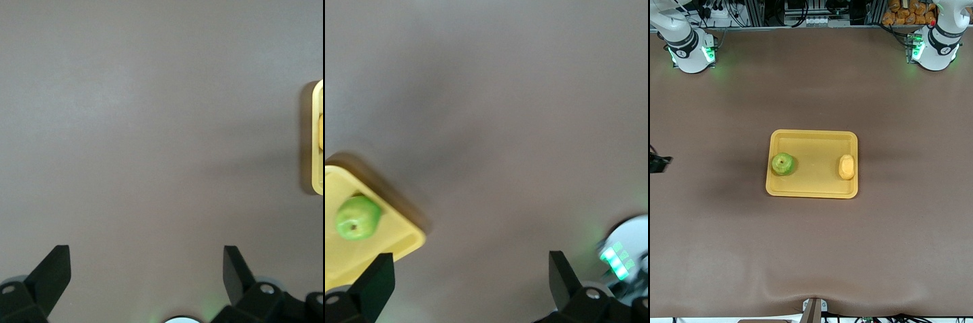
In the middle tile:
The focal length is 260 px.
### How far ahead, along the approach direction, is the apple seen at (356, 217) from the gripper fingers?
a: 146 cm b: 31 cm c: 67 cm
b

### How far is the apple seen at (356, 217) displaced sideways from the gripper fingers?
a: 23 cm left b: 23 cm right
a

